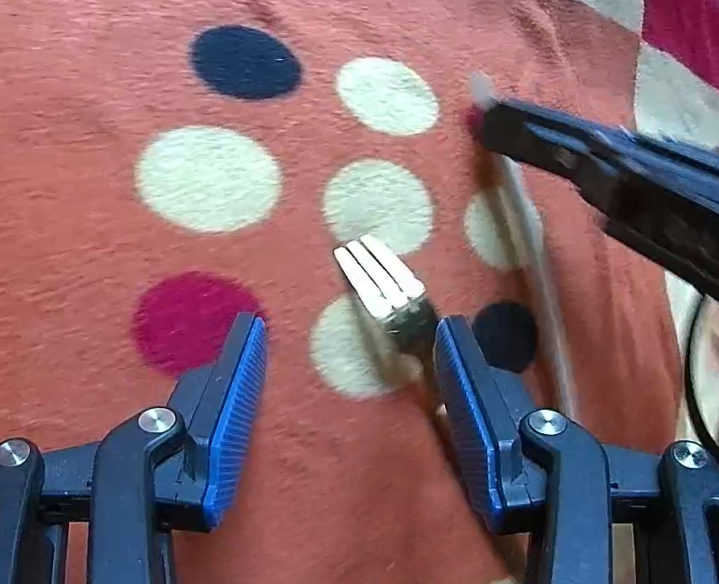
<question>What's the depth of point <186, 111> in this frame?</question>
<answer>~128 mm</answer>
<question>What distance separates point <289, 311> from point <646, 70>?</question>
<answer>~260 mm</answer>
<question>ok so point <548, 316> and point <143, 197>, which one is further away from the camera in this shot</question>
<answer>point <548, 316></answer>
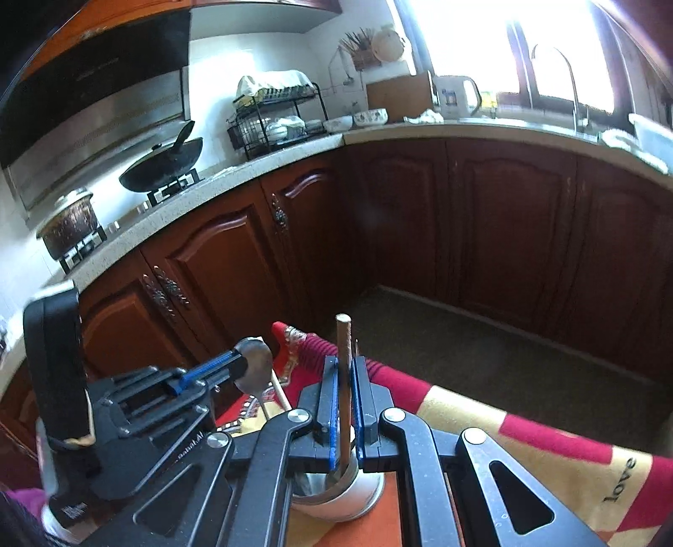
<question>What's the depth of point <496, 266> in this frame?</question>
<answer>~769 mm</answer>
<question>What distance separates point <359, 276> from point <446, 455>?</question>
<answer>~1140 mm</answer>
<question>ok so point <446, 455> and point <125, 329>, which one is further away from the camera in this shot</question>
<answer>point <125, 329></answer>
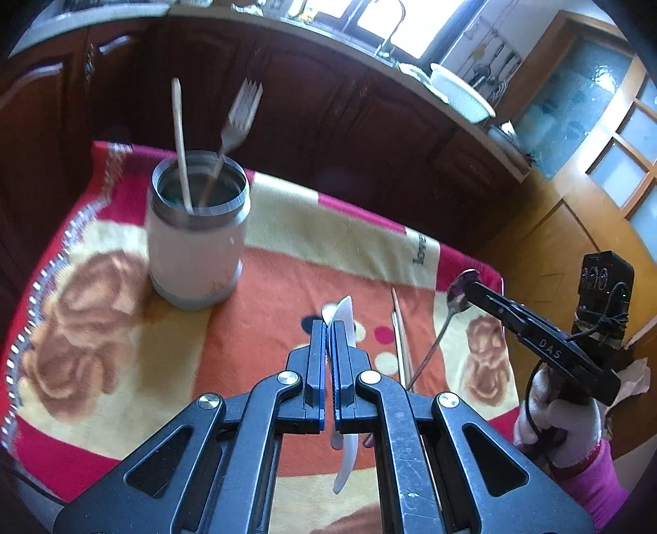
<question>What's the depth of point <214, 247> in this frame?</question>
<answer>~186 mm</answer>
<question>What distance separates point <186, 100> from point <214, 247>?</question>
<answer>~942 mm</answer>
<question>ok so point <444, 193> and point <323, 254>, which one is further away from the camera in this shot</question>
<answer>point <444, 193></answer>
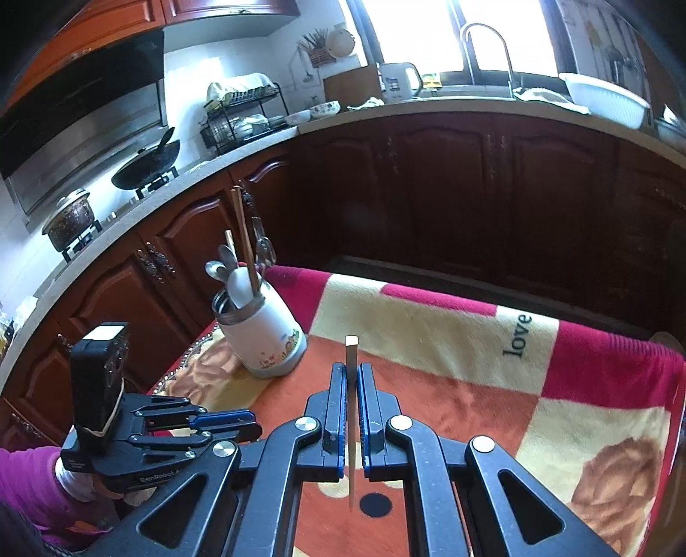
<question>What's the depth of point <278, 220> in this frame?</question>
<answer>~1063 mm</answer>
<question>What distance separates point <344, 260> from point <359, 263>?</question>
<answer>~94 mm</answer>
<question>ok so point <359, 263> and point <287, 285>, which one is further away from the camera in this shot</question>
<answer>point <359, 263></answer>
